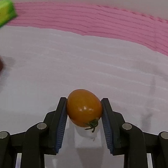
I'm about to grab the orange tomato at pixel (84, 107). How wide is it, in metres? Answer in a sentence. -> The breadth of the orange tomato at pixel (84, 107) is about 0.030 m.
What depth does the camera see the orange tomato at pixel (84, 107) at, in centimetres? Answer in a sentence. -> From the viewpoint of this photo, the orange tomato at pixel (84, 107) is 9.5 cm away.
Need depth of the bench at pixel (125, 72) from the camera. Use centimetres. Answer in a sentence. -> Relative to the camera, the bench at pixel (125, 72) sits at a depth of 19.8 cm.
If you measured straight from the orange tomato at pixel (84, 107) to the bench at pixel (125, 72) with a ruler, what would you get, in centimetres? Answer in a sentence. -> The straight-line distance between the orange tomato at pixel (84, 107) and the bench at pixel (125, 72) is 12.4 cm.
